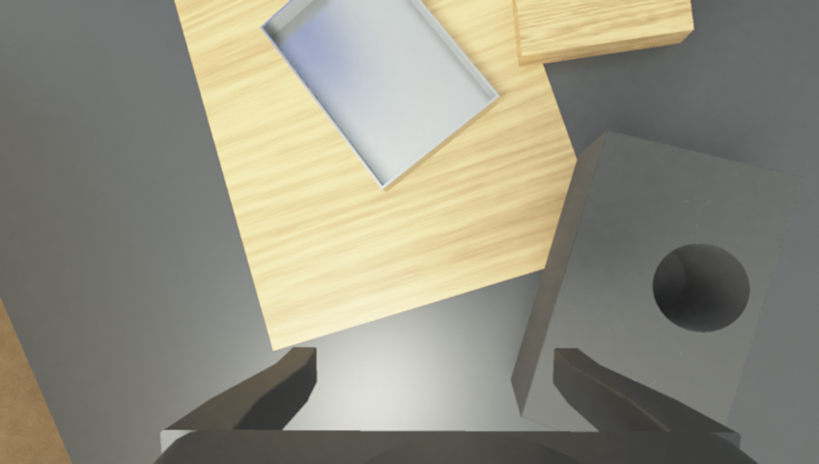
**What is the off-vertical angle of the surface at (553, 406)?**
Approx. 90 degrees

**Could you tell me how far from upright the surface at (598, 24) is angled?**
Approx. 90 degrees

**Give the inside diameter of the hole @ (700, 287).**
Approx. 4.7 cm

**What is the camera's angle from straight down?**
Approx. 9 degrees

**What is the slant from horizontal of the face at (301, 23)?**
Approx. 0 degrees

